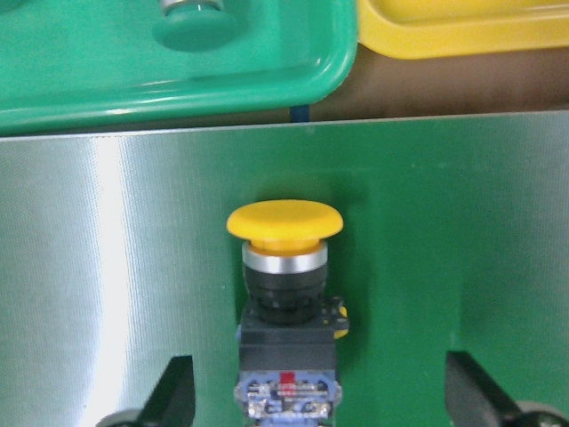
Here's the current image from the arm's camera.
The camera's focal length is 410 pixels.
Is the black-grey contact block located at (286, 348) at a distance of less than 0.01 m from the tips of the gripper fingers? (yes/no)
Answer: no
